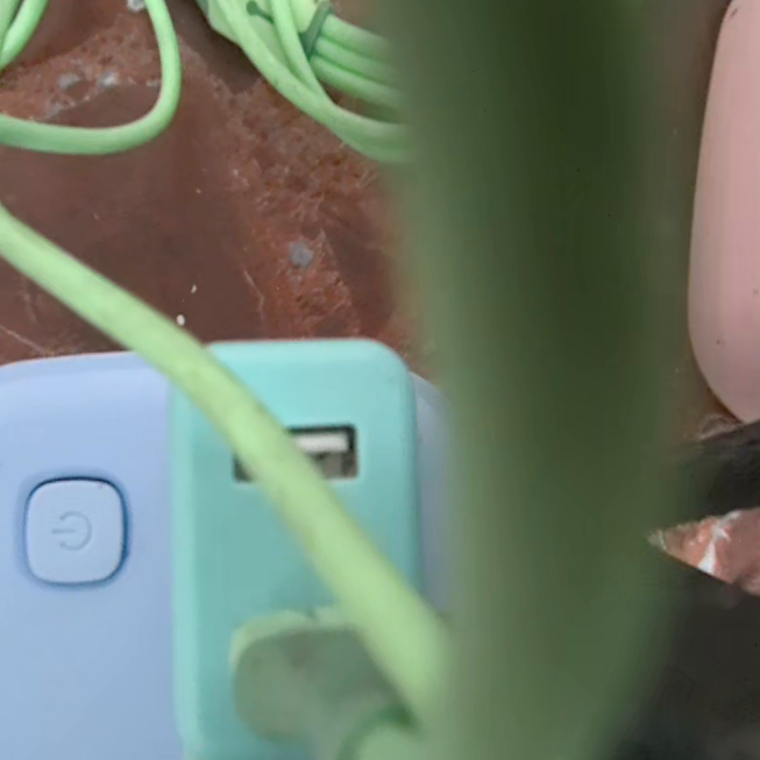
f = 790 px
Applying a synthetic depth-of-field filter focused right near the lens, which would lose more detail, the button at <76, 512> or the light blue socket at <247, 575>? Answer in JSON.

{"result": "the button"}

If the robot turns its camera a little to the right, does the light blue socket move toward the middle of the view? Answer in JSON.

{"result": "no"}

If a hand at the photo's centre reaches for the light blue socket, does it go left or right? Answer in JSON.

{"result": "left"}

